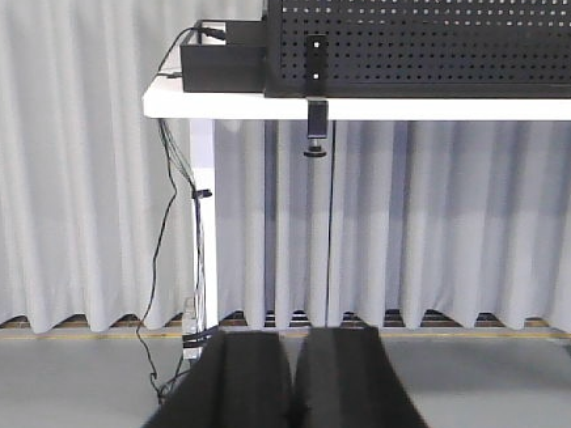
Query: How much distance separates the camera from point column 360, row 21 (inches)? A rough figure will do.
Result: Maybe 37 in.
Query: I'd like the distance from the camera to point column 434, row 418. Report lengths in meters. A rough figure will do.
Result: I'd estimate 1.61 m.
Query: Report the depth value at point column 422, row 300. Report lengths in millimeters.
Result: About 1926 mm.
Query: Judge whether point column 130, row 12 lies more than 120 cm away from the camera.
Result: Yep
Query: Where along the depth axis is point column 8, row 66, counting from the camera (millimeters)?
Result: Roughly 1625 mm from the viewpoint.
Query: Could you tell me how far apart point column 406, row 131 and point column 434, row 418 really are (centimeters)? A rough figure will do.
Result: About 74 cm apart.
